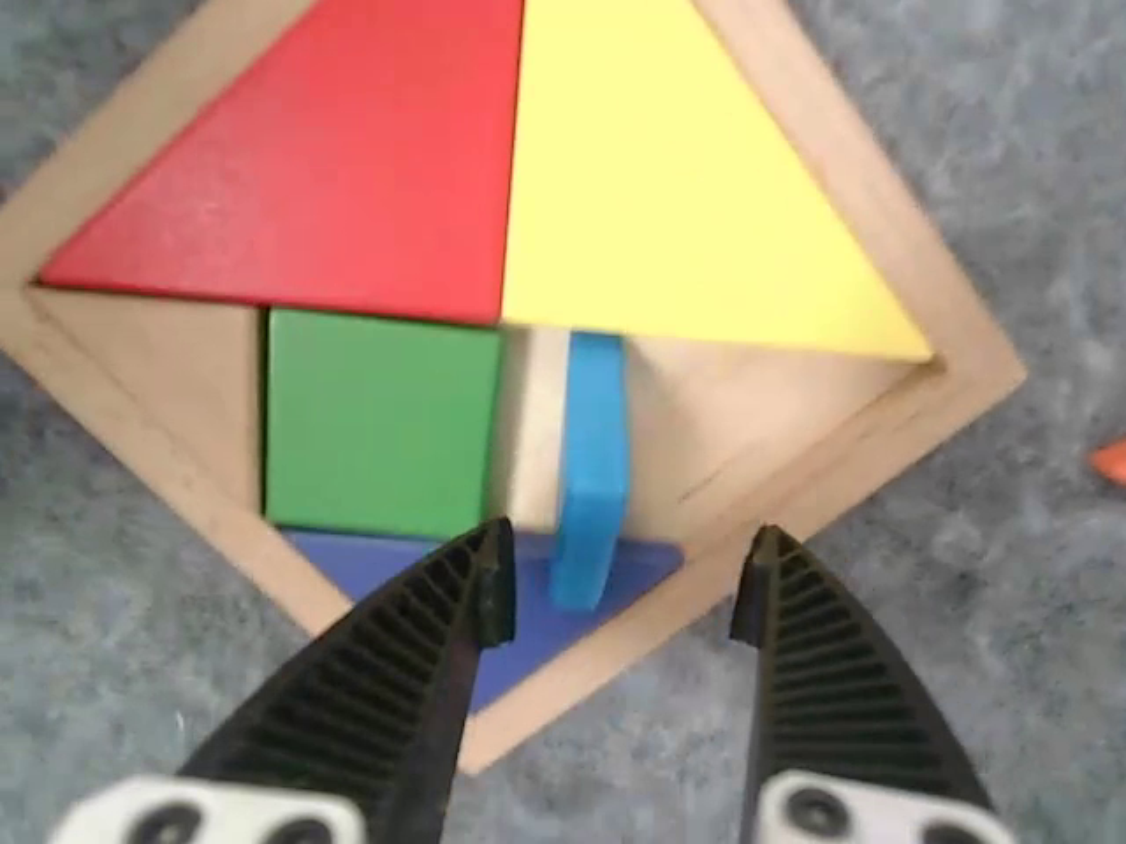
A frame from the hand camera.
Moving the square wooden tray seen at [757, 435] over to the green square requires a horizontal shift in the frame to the left.
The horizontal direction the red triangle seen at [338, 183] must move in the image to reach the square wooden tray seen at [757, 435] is right.
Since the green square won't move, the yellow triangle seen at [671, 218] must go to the left in the image to meet it.
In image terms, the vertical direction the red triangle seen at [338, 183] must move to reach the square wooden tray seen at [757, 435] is down.
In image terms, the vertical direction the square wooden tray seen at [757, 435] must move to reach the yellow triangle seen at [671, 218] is up.
